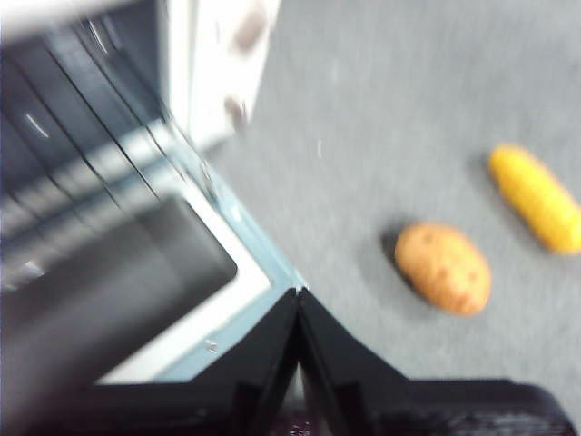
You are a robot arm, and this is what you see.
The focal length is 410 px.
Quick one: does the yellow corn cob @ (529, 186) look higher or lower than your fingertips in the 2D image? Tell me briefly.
In the 2D image, the yellow corn cob @ (529, 186) appears higher than the fingertips.
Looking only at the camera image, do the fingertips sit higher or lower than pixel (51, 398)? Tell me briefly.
The fingertips are higher in the camera image.
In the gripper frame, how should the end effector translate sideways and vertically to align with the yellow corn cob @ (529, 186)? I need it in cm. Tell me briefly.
Move 24.8 centimetres right and 5.3 centimetres down.
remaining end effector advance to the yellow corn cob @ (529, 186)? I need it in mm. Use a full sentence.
Ignoring sideways offset, the yellow corn cob @ (529, 186) is ahead of the fingertips along the gripper's axis by 323 millimetres.
